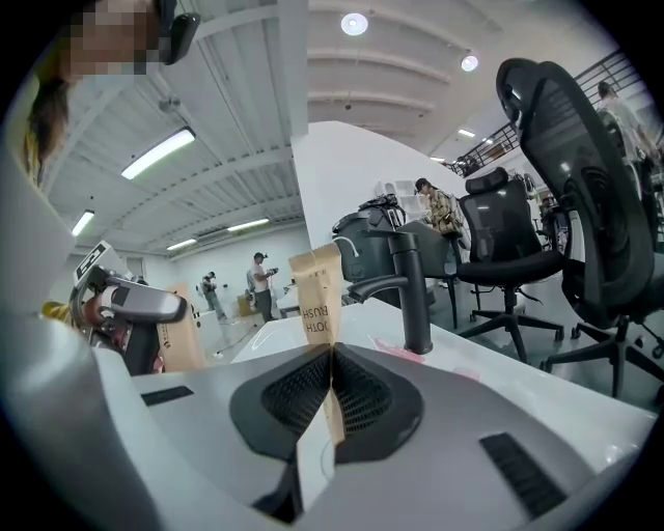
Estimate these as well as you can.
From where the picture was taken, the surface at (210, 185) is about two hundred thirty-one centimetres away.
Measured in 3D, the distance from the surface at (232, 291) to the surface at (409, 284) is five hundred nineteen centimetres.
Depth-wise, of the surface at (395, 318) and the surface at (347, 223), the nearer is the surface at (395, 318).
